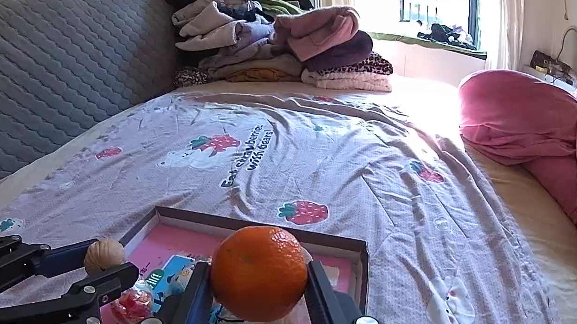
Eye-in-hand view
Input: gripper aperture needed for the orange at (258, 273)?
Output: Approximately 3.7 cm
Input: Give the 3D distance separating the grey quilted headboard at (70, 56) and the orange at (258, 273).
Output: Approximately 102.2 cm
Input: Which is closest to the camera between the grey quilted headboard and the orange at (258, 273)?
Output: The orange
